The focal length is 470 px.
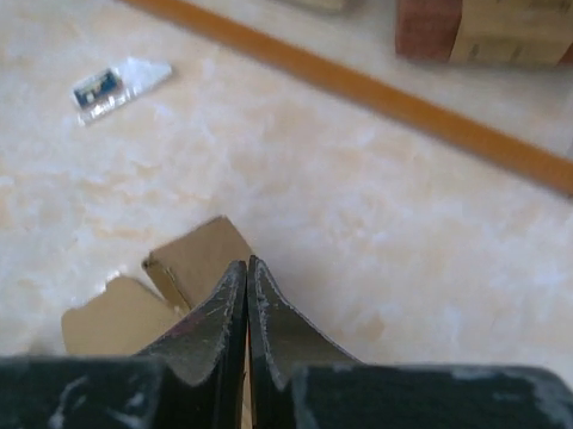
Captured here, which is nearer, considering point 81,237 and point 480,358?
point 480,358

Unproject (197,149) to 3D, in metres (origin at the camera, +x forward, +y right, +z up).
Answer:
(0.382, -0.074, 0.054)

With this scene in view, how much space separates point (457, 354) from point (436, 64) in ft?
0.746

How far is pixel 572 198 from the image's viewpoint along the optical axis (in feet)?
1.126

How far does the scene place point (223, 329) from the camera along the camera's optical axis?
9.0 centimetres

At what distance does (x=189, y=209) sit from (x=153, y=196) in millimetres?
33

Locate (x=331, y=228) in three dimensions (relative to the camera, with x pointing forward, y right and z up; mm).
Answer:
(349, 33, -10)

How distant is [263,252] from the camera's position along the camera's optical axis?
0.347 metres

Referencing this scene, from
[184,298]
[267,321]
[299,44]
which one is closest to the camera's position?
[267,321]

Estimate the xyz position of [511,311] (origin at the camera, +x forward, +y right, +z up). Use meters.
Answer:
(0.319, 0.149, -0.065)

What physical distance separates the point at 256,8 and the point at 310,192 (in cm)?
19.0

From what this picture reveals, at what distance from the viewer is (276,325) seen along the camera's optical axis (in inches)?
3.64

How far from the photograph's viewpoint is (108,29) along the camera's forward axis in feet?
1.430

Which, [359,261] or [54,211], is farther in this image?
[54,211]

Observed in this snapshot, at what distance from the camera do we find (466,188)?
13.86 inches

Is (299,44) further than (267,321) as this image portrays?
Yes

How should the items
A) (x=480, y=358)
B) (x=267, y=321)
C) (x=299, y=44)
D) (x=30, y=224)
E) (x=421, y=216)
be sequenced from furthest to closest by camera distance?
(x=299, y=44), (x=30, y=224), (x=421, y=216), (x=480, y=358), (x=267, y=321)

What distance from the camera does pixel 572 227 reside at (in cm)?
33.6

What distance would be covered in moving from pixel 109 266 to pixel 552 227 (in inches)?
12.76

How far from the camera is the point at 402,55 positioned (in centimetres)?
36.9

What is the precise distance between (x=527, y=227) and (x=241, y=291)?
288 mm

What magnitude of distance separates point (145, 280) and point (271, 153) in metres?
0.139

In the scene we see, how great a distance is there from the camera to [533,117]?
36.6cm
